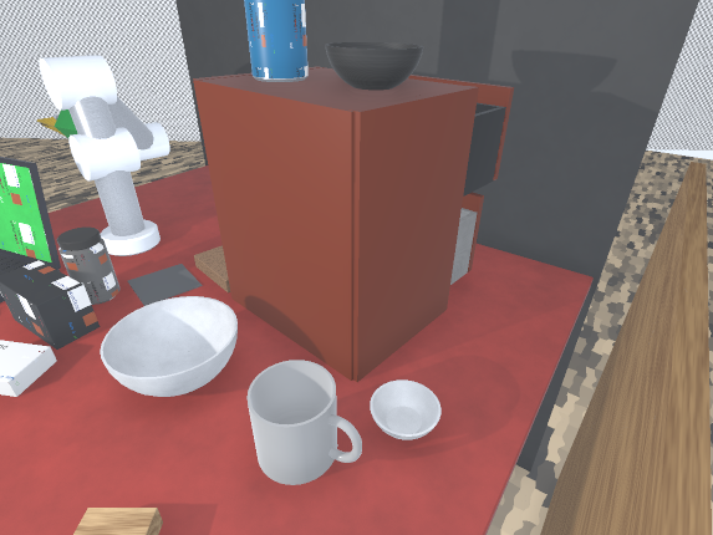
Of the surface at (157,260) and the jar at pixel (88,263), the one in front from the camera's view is the jar at pixel (88,263).
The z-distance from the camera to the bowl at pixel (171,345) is 61.9 centimetres.
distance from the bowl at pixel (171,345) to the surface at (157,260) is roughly 29.2 centimetres
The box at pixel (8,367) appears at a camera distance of 55.8 centimetres.
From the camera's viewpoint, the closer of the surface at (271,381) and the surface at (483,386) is the surface at (271,381).
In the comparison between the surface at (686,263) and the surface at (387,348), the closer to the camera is the surface at (686,263).
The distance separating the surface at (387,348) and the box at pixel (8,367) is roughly 49.6 centimetres.
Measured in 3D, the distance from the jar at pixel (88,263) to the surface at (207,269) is 18.3 centimetres.
